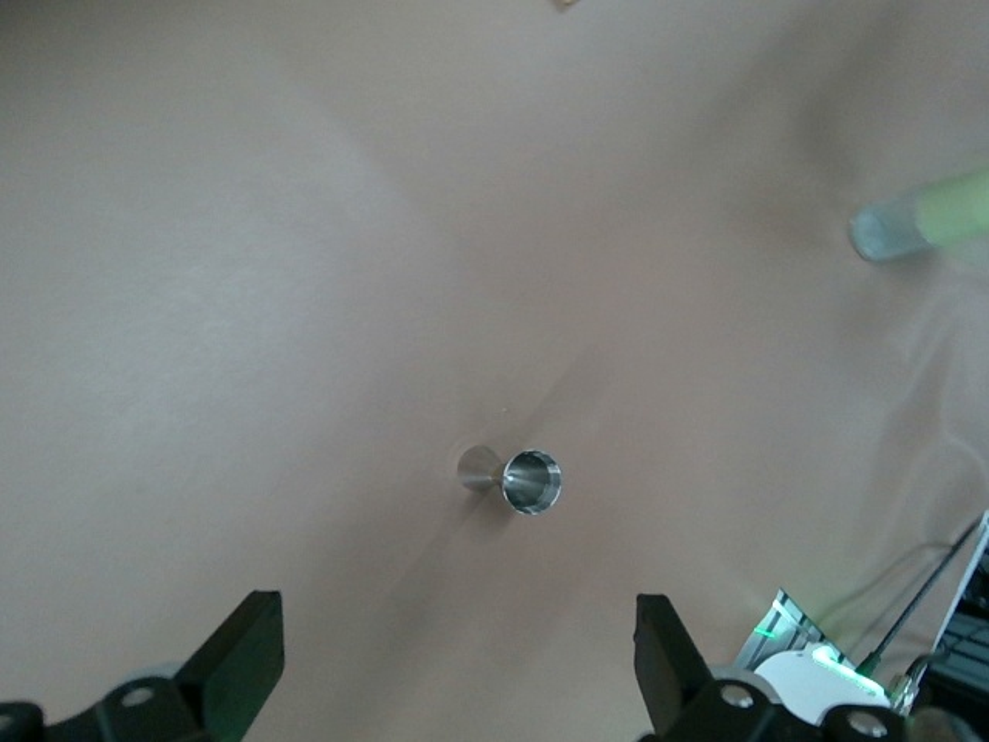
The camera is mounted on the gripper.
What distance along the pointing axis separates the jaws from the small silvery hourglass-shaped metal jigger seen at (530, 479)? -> Roughly 11.7 in.
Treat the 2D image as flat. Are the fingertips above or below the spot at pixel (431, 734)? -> The fingertips appear above the spot at pixel (431, 734) in the 2D image.
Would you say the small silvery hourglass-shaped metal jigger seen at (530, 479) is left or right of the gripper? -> Looks like right.
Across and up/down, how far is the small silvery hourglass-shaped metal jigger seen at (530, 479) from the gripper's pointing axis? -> Move 1.3 in right and 1.7 in down.
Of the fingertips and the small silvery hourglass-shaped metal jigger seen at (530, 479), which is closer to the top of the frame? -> The small silvery hourglass-shaped metal jigger seen at (530, 479) is nearer the top of the frame than the fingertips.
